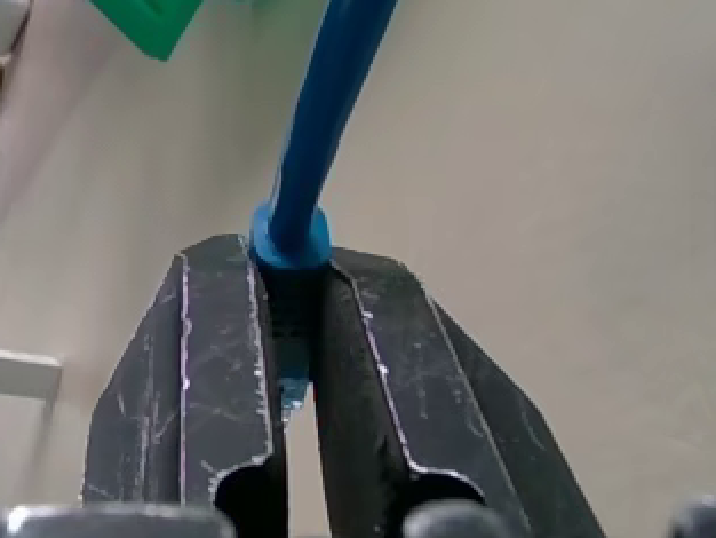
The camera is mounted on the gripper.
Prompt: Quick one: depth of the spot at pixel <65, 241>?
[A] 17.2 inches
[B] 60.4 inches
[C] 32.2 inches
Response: [A]

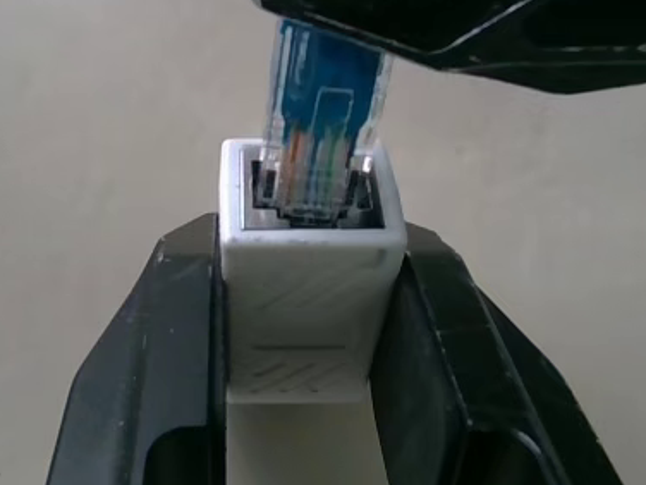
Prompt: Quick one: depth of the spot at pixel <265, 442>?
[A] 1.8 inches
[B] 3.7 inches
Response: [B]

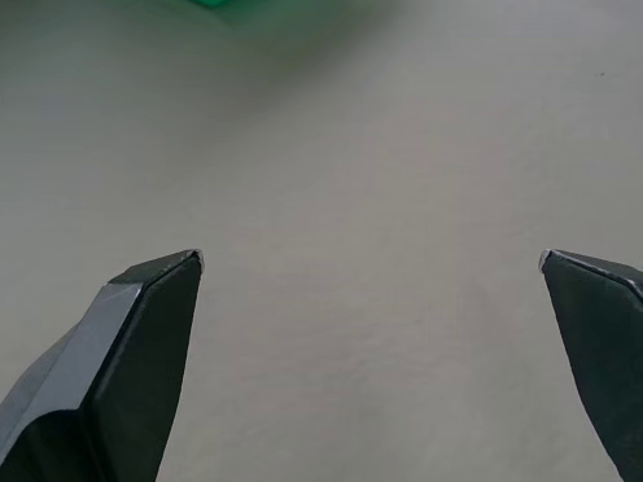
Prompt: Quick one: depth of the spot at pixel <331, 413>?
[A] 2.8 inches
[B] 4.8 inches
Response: [B]

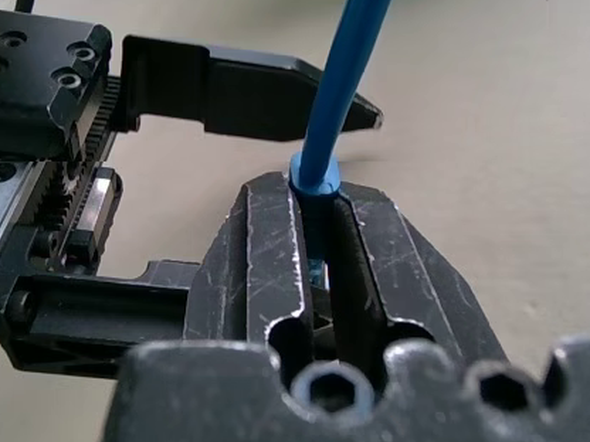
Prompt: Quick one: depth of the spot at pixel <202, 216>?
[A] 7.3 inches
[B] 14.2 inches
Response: [A]

